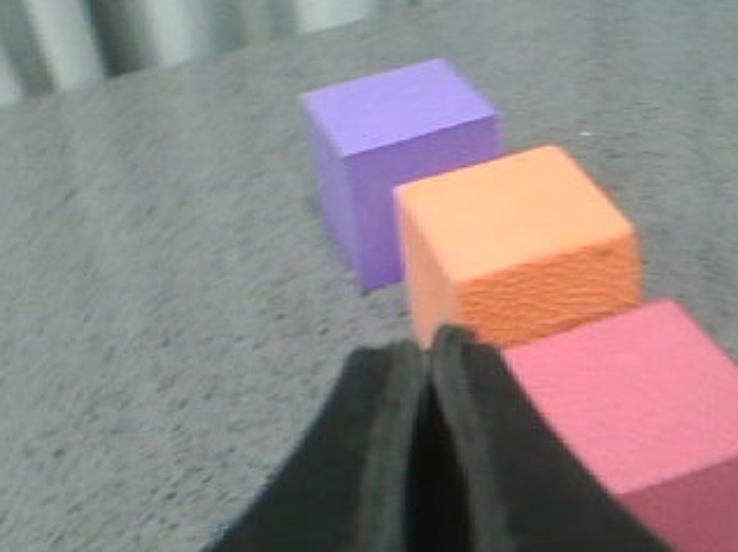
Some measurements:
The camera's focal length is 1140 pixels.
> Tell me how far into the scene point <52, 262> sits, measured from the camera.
49.1 centimeters
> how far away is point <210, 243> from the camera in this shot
48.4 centimeters
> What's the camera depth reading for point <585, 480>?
9.0 centimeters
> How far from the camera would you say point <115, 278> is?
47.3 centimeters
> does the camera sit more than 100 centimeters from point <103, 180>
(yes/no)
no
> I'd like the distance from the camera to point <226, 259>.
47.2 centimeters
